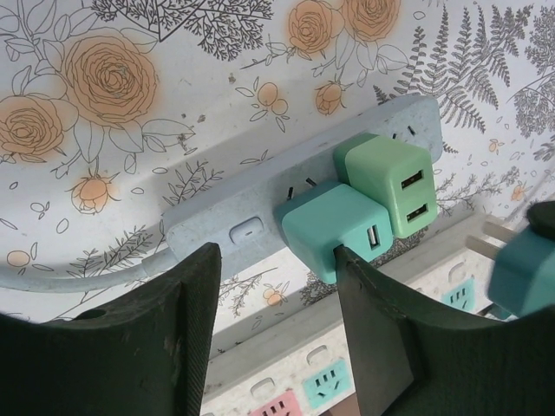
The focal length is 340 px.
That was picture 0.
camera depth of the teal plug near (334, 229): 14.6 cm.
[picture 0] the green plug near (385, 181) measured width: 3.2 cm.
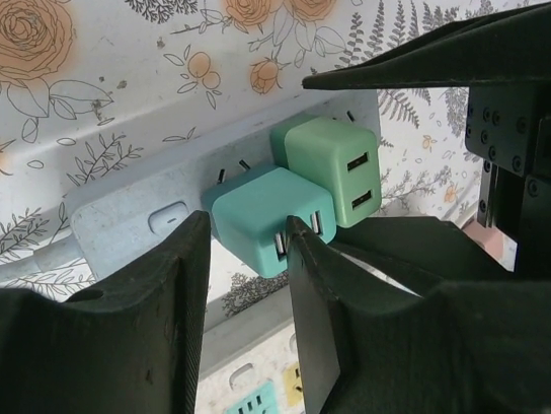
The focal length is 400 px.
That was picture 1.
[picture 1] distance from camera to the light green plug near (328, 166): 16.0 cm.
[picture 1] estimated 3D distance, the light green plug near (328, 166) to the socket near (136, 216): 8.3 cm.
